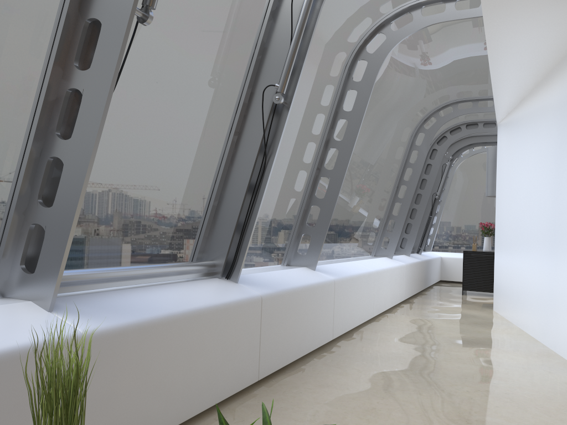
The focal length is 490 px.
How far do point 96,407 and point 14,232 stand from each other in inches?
32.1

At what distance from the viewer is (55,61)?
2.02 m

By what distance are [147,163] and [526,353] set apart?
4027 mm

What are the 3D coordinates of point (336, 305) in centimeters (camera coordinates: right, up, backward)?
(52, -91, -480)

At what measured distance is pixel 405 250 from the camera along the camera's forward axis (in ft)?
30.9

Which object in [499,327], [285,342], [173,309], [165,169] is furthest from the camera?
[499,327]

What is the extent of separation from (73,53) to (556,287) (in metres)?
4.75

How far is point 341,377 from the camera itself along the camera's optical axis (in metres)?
3.67

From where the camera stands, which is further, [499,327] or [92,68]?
[499,327]

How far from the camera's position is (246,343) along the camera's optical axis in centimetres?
316

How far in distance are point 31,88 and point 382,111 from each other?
4.80m

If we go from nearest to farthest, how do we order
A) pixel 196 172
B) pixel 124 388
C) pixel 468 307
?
1. pixel 124 388
2. pixel 196 172
3. pixel 468 307

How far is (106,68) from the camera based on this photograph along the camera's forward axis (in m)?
1.97

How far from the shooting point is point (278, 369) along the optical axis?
361 cm

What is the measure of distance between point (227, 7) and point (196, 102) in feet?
1.95

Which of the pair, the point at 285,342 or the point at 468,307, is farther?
the point at 468,307

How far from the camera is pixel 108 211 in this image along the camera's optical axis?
2.60m

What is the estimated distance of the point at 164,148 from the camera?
9.28 ft

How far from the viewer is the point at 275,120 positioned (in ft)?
11.1

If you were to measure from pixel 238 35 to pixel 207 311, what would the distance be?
1727 mm

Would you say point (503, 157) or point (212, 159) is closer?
point (212, 159)

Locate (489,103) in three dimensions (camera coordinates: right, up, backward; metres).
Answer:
(3.26, 1.74, -7.79)

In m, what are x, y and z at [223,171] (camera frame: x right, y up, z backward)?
(-0.41, 0.28, -3.37)
